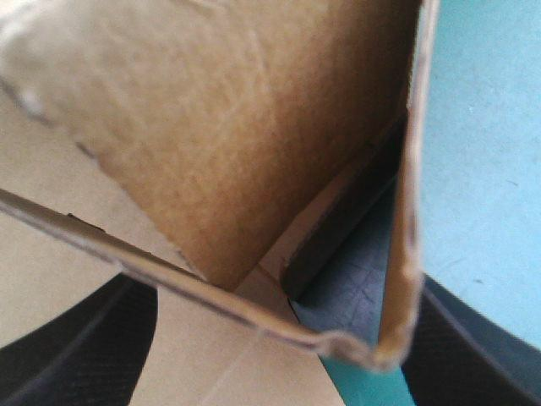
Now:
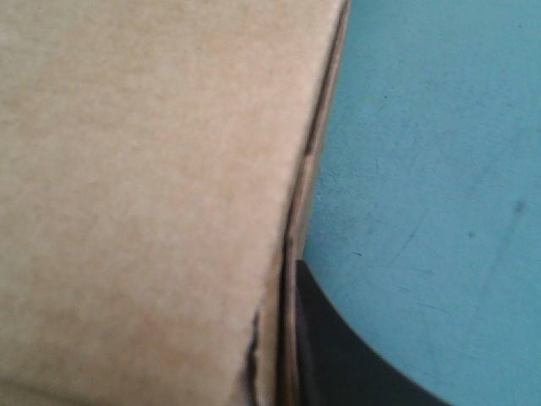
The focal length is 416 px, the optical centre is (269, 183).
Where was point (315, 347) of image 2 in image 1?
on the gripper
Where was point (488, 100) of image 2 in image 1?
out of view
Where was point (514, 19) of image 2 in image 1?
out of view
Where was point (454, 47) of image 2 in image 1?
out of view
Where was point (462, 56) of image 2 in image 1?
out of view
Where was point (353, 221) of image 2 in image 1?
[507, 142]
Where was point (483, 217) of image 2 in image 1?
out of view
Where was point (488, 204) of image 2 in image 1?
out of view
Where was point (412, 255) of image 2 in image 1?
out of view
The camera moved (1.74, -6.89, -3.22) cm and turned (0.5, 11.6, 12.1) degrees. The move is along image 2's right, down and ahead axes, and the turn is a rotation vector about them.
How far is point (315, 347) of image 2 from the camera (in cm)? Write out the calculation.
Match in image 1: it moves with the camera, so can't triangulate
Estimated depth ≈ 7.8 cm
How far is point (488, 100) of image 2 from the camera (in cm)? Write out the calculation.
Match in image 1: out of view, so can't triangulate
Estimated depth ≈ 30.5 cm
